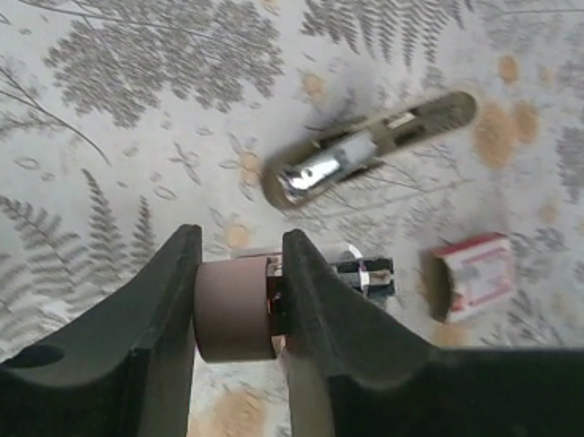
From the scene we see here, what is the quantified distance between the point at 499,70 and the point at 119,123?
0.928ft

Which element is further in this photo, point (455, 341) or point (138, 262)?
point (455, 341)

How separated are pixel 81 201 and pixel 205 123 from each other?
0.069m

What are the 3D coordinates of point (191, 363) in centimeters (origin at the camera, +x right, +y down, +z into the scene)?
(-2.0, 2.9, 12.6)

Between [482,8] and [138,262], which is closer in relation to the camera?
[138,262]

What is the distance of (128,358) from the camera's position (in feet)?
0.244

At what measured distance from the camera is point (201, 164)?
279 mm

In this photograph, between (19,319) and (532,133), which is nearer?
(19,319)

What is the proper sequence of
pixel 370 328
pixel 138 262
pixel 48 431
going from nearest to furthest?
pixel 48 431
pixel 370 328
pixel 138 262

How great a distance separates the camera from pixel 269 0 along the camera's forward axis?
0.309m

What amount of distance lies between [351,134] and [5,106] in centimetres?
16.1

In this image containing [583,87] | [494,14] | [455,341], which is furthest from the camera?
[583,87]

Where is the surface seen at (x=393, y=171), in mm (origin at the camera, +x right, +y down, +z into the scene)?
(58, -28, 355)

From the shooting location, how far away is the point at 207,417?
0.273 meters

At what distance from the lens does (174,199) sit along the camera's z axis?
0.885ft

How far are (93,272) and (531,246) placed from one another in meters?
0.305

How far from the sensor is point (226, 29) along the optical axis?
0.958ft

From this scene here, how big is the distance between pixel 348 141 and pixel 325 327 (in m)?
0.228

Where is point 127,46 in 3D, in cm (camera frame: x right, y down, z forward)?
(-7.2, -7.5, 26.0)

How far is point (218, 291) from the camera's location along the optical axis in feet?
0.412

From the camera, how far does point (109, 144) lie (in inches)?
9.96

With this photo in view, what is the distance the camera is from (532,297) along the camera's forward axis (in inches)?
16.79

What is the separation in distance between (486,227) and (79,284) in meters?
0.263
